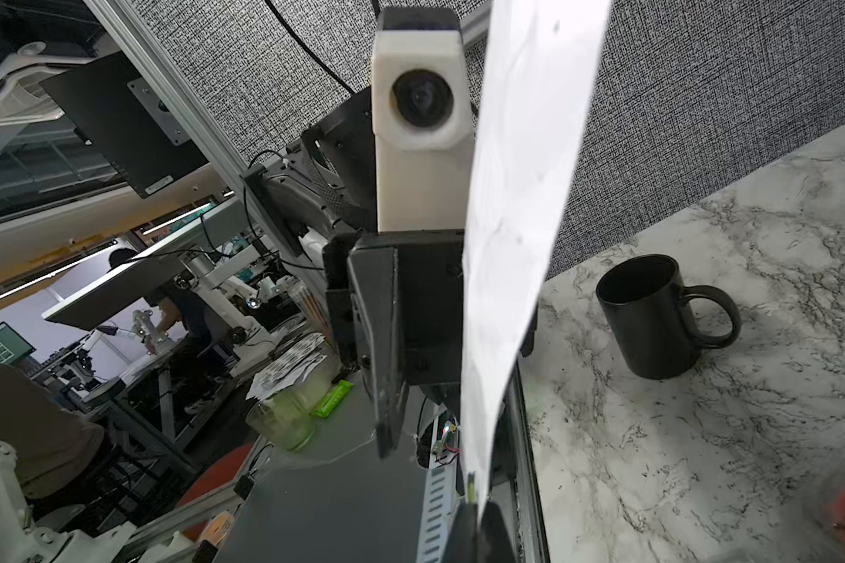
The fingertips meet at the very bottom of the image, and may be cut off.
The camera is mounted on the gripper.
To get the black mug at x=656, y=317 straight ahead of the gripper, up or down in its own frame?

Down

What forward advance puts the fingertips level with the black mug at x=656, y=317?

28.6cm

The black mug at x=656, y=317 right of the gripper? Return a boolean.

True

